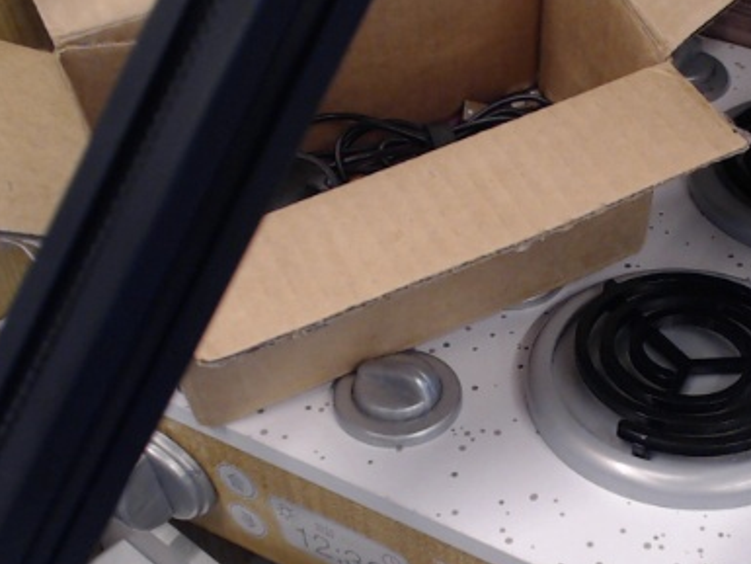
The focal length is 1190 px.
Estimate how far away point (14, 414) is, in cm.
17.6
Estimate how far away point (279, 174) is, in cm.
18.1
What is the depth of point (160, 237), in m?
0.171
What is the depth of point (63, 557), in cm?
18.7
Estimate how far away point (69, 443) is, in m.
0.177
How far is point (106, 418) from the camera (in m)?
0.180
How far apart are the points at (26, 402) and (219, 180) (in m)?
0.044
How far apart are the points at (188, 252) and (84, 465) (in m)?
0.037
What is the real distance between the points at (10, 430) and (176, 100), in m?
0.055
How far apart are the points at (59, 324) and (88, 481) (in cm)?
2.5
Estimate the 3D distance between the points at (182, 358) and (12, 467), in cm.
2.9
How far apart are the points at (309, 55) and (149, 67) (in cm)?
2.3
